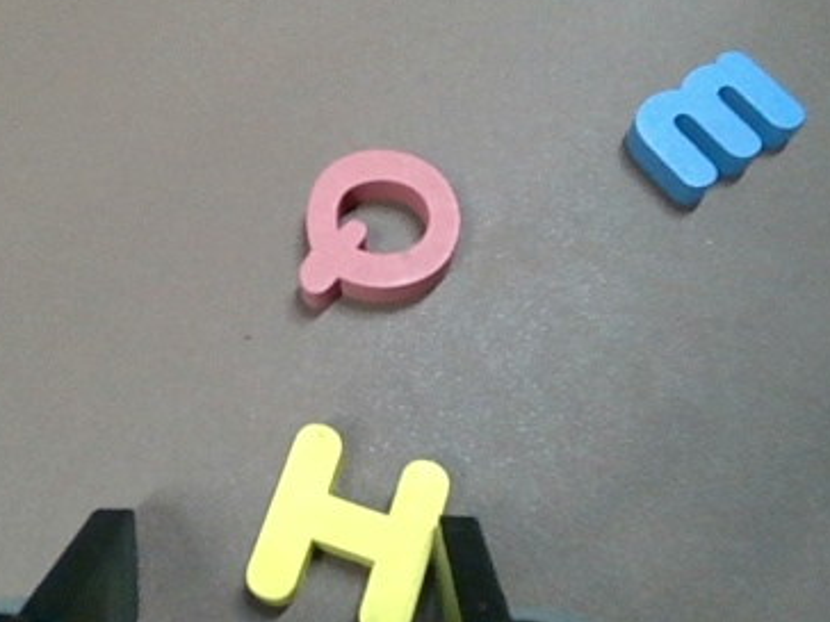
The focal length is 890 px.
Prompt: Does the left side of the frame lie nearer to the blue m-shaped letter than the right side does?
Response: no

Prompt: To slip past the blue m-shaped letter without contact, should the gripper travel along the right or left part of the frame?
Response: left

